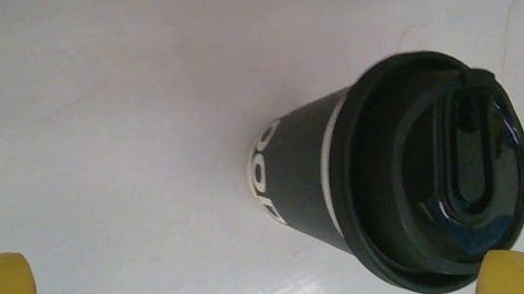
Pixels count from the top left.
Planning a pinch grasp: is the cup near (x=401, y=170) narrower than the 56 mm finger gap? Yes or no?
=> No.
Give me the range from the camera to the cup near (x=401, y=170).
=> From the lens, the cup near (x=401, y=170) is about 142 mm away.
